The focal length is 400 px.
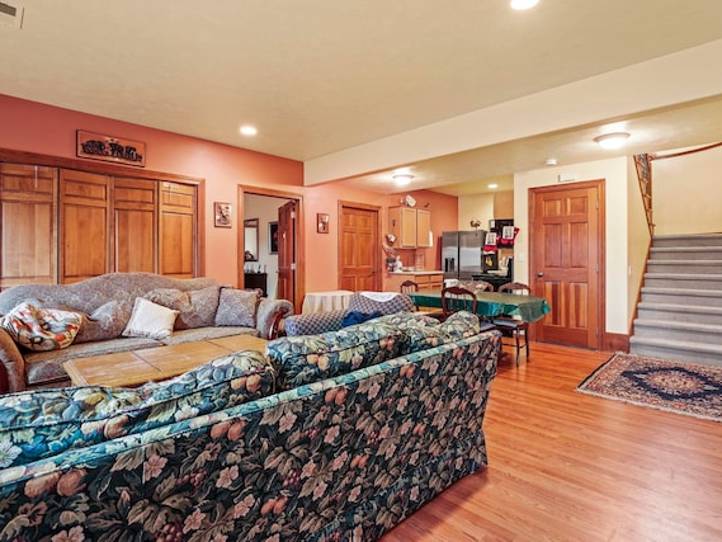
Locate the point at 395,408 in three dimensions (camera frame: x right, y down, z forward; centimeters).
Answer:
(14, 57, 167)

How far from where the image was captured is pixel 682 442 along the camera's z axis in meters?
2.56

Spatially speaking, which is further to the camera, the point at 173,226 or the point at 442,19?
the point at 173,226

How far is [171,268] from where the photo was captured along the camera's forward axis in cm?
447

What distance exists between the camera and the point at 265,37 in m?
2.53

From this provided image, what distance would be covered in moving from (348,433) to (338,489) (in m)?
0.23

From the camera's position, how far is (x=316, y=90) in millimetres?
3286

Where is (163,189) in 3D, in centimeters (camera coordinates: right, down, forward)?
(-216, -89, 438)

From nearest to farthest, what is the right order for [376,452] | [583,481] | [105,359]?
[376,452], [583,481], [105,359]

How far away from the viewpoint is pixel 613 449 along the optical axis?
2.46m

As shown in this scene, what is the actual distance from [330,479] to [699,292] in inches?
217

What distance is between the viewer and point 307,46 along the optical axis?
263cm

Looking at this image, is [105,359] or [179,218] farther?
[179,218]

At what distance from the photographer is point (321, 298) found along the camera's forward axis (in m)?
5.51

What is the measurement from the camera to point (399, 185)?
6382 mm

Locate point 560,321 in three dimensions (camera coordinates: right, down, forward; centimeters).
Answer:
(269, 69, 539)

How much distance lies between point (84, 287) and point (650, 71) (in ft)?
15.8

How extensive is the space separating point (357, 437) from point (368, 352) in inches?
12.8

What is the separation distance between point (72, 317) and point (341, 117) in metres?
2.91

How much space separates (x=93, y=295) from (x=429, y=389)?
3.27 meters

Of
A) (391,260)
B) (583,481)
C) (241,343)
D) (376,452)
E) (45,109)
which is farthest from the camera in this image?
(391,260)

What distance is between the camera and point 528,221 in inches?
223
